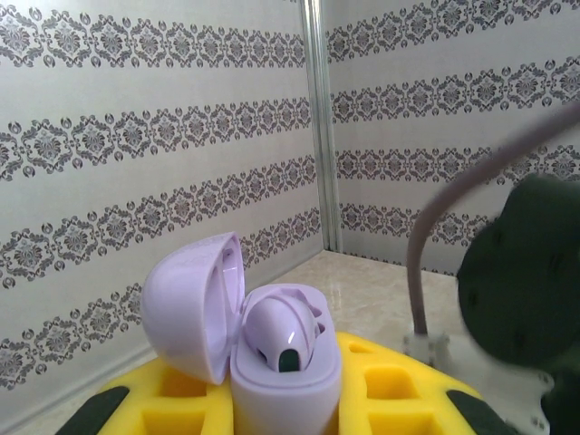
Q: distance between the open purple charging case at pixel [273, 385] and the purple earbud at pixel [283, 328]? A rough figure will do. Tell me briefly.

Straight line: 9mm.

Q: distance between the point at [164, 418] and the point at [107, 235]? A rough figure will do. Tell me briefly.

Straight line: 547mm.

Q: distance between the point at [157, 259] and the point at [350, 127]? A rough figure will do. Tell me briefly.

Straight line: 514mm.

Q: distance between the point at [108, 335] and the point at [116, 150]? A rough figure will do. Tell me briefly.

Straight line: 289mm.

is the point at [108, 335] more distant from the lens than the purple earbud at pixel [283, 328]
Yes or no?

Yes.

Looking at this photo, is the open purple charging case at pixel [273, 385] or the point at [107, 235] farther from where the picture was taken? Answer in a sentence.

I'd go with the point at [107, 235].

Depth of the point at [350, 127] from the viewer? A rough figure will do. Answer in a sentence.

It's roughly 825mm from the lens.

